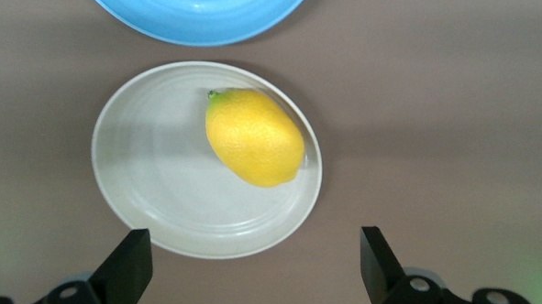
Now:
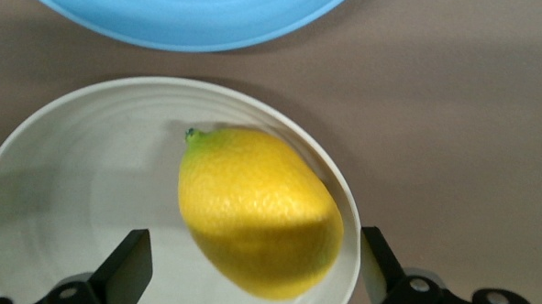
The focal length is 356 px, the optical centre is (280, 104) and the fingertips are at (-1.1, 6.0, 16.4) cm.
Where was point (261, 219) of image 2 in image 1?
[251, 137]
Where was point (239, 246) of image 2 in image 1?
[242, 154]
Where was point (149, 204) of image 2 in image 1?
[188, 141]
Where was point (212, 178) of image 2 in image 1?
[223, 116]
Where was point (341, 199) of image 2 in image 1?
[304, 130]
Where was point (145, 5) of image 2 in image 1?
[179, 19]
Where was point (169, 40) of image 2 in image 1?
[195, 39]
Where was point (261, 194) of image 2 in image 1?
[250, 123]
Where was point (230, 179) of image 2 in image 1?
[233, 116]
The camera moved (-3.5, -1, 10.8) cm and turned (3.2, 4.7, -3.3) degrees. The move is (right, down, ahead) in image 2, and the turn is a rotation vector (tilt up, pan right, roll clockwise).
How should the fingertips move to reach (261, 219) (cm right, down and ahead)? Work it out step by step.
In image 1: (251, 137)
Lens distortion: small
Without the rotation = (251, 137) rotated by (-3.2, -4.7, 3.3) degrees = (219, 155)
Disparity in y = 155 - 219 = -64 px
Pixels from centre = 155 - 104 = 51 px
Depth = (focal length × move down - pixels from centre × move ahead) / disparity = (356 × (-1) - 51 × 10.8) / (-64) = (-356 - 550.8) / (-64) = -906.8 / (-64) = 14.2 cm
Right of the camera = (x - centre x) × depth / focal length = (261 - 280) × 14.2 / 356 = -0.8 cm
Down from the camera = (y - centre y) × depth / focal length = (219 - 104) × 14.2 / 356 = 4.6 cm
From the fingertips = (right, down, depth) - fingertips = (-0.8, 4.6, 14.2) - (-1.1, 6.0, 16.4) = (0.3, -1.4, -2.2) cm
If I closed now, would that point be between the fingertips? maybe
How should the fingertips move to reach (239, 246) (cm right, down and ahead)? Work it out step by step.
In image 1: (242, 154)
Lens distortion: small
Without the rotation = (242, 154) rotated by (-3.2, -4.7, 3.3) degrees = (208, 172)
Disparity in y = 172 - 246 = -74 px
Pixels from centre = 172 - 104 = 68 px
Depth = (focal length × move down - pixels from centre × move ahead) / disparity = (356 × (-1) - 68 × 10.8) / (-74) = (-356 - 734.4) / (-74) = -1090.4 / (-74) = 14.7 cm
Right of the camera = (x - centre x) × depth / focal length = (239 - 280) × 14.7 / 356 = -1.7 cm
Down from the camera = (y - centre y) × depth / focal length = (246 - 104) × 14.7 / 356 = 5.9 cm
From the fingertips = (right, down, depth) - fingertips = (-1.7, 5.9, 14.7) - (-1.1, 6.0, 16.4) = (-0.6, -0.1, -1.7) cm
If I closed now, would that point be between the fingertips? yes
